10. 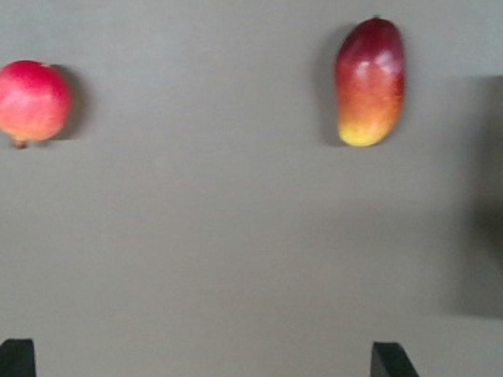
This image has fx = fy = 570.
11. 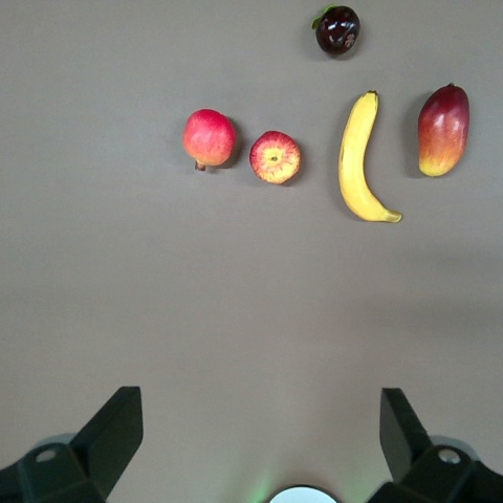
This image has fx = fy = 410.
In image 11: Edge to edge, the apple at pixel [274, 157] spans 0.070 m.
